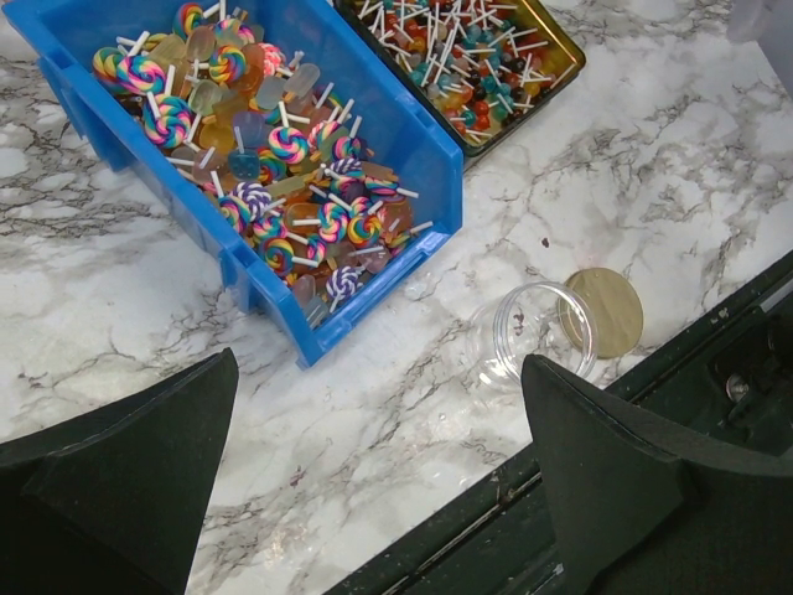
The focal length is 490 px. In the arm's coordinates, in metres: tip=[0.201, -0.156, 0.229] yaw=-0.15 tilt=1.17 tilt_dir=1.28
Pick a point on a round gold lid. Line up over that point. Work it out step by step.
Round gold lid: pixel (612, 300)
Spot straight below the gripper: (299, 407)
Offset right in the image ≈ 0.275 m
Offset up in the image ≈ 0.097 m
Image right, in the arm's axes = (cos(yaw), sin(yaw)) = (cos(-0.15), sin(-0.15)) = (0.989, -0.149)
Image up, in the arm's axes = (-sin(yaw), cos(yaw)) = (0.149, 0.989)
Move = offset right × image right + offset up × image up = 0.275 × (0.989, -0.149) + 0.097 × (0.149, 0.989) = (0.286, 0.055) m
Goal = tip + move = (0.201, -0.156) + (0.286, 0.055) = (0.487, -0.101) m
Length of the move = √(0.286² + 0.055²) = 0.291 m
Lined up to begin with (within 0.02 m)? 0.291 ≥ 0.02, so no
